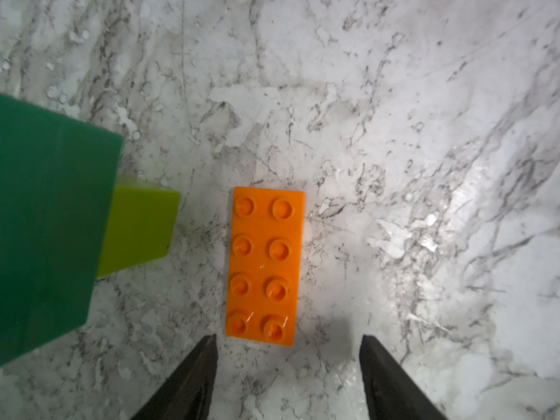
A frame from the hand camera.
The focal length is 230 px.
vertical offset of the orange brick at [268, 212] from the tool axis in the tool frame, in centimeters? 4.4 centimeters up
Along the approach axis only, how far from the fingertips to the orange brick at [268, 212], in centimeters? about 2.6 centimeters
